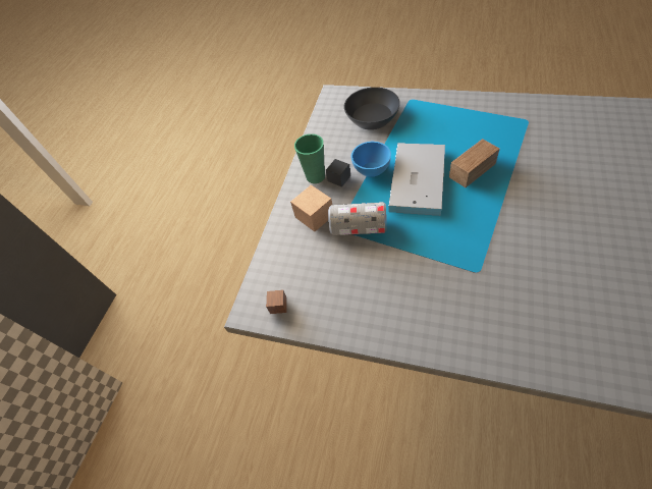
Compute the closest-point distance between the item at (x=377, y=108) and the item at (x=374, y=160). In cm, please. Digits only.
7.9
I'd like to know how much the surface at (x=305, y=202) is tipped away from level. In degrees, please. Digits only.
0
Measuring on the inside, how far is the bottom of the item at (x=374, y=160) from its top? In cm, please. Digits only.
4.7
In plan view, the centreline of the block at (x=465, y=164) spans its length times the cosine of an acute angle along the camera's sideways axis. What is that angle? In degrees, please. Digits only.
39
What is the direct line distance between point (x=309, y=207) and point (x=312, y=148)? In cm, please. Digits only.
17.7
